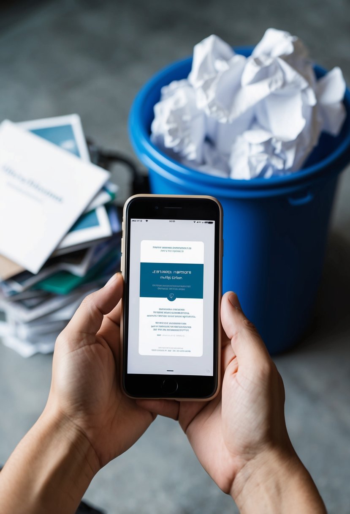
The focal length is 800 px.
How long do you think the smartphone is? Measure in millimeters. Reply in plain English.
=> 140 mm or so.
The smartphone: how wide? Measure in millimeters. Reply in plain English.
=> Around 67 mm, I'd say.
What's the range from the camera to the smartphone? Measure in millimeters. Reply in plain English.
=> I'd estimate 562 mm.
